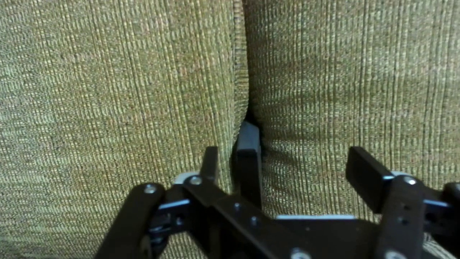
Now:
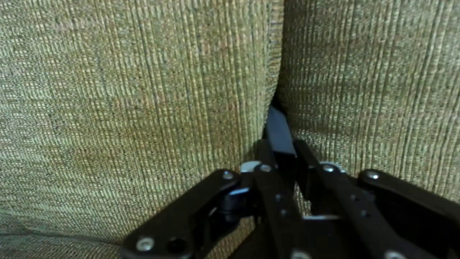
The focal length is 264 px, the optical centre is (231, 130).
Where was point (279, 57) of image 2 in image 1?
[246, 77]
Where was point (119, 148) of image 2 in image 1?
[112, 162]
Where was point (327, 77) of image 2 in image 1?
[289, 92]
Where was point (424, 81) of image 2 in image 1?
[363, 87]
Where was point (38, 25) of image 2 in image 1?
[46, 61]
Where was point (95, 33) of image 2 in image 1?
[93, 64]
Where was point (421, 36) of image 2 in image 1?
[355, 52]
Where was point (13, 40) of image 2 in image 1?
[24, 75]
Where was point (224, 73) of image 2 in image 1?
[199, 90]
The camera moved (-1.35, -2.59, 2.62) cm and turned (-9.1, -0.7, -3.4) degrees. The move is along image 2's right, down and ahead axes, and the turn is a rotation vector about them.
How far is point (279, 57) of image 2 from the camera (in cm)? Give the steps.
In image 1: (246, 77)
Lens distortion: small
With the camera's turn undone = (246, 77) rotated by (9.1, 0.7, 3.4) degrees = (255, 33)
Parallax in x = 255 - 279 = -24 px
Pixels from centre = 255 - 231 = 24 px
Depth = (focal length × move right - pixels from centre × move ahead) / parallax = (264 × (-1.35) - 24 × 2.62) / (-24) = (-356.4 - 62.88) / (-24) = -419.28 / (-24) = 17.5 cm
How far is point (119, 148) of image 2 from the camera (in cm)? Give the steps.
In image 1: (112, 162)
Lens distortion: small
With the camera's turn undone = (112, 162) rotated by (9.1, 0.7, 3.4) degrees = (116, 113)
Parallax in y = 113 - 148 = -35 px
Pixels from centre = 113 - 130 = -17 px
Depth = (focal length × move down - pixels from centre × move ahead) / parallax = (264 × (-2.59) - (-17) × 2.62) / (-35) = (-683.76 - (-44.54)) / (-35) = -639.22 / (-35) = 18.3 cm
